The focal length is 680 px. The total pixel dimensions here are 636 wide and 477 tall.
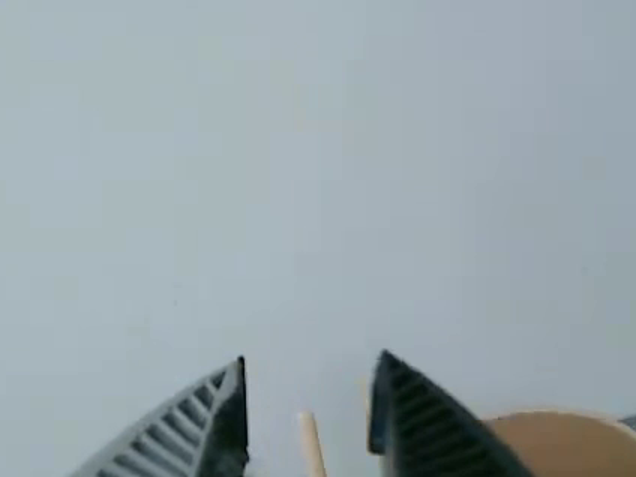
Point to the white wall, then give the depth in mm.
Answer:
(65, 119), 356 mm

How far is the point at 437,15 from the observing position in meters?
0.387

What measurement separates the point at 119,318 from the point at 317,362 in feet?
0.423

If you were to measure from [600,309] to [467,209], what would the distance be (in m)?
0.135

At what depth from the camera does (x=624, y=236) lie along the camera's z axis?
1.508 ft

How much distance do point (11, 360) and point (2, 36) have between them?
180mm

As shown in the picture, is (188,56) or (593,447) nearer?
(593,447)

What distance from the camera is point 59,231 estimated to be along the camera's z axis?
374 millimetres

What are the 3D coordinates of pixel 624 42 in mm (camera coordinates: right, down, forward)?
(184, -117, 412)

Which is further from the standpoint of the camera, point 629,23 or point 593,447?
point 629,23

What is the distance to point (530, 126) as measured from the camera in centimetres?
41.9

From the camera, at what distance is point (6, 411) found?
0.401 meters

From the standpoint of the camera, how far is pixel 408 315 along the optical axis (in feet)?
1.466

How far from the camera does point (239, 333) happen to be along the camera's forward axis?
421mm

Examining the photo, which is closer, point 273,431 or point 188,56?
point 188,56

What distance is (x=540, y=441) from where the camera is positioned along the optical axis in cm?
25.4

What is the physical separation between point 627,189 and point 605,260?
0.050 metres

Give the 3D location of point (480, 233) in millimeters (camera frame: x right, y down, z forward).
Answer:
(105, -3, 438)
